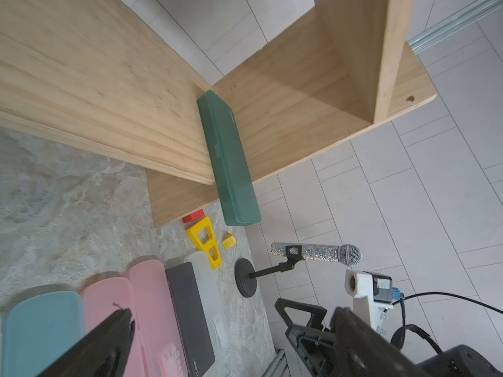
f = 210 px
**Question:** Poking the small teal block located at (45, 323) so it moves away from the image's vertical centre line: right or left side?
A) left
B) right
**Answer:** B) right

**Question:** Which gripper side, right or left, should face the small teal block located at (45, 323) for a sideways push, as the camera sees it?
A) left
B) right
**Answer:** A) left

